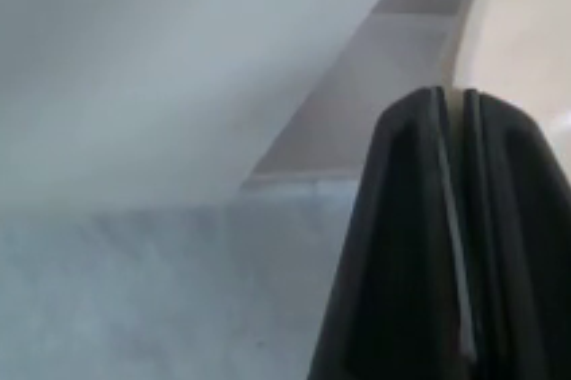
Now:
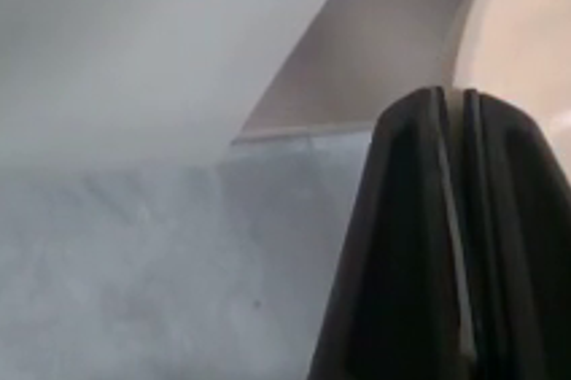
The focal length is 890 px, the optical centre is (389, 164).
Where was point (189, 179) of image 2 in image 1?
[198, 220]
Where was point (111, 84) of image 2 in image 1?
[132, 127]
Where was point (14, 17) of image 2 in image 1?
[47, 61]
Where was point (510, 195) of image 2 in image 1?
on the gripper
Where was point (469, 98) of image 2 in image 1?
on the gripper
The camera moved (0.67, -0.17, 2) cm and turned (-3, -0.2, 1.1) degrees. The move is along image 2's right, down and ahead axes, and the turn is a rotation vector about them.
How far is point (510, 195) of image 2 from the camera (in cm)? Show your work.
Same point in image 1: it moves with the camera, so can't triangulate
Depth: about 9.8 cm
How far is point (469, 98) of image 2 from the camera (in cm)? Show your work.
Same point in image 1: it moves with the camera, so can't triangulate
Depth: about 11.3 cm
